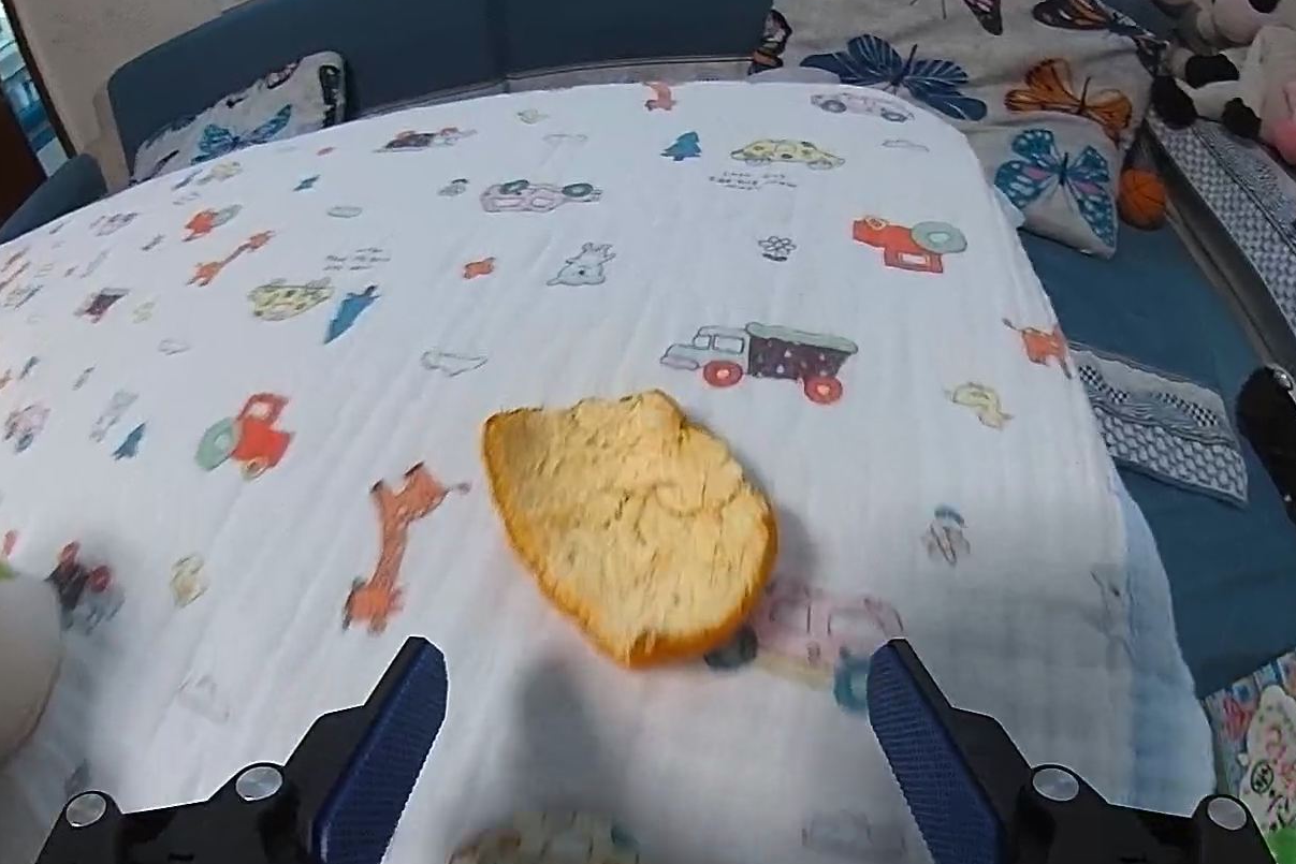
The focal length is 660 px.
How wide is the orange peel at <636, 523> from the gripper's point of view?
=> 5.4 cm
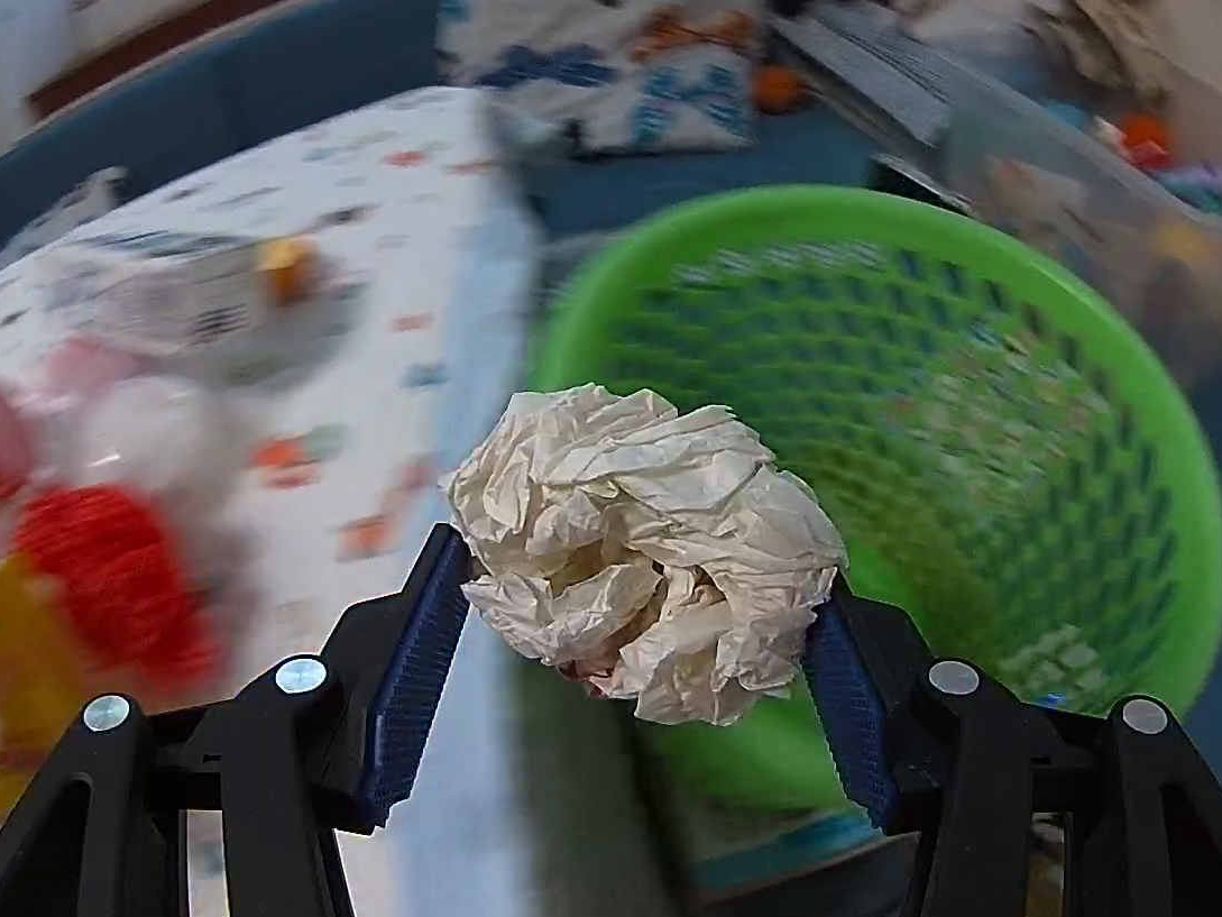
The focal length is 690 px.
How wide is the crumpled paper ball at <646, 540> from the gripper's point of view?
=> 5.7 cm
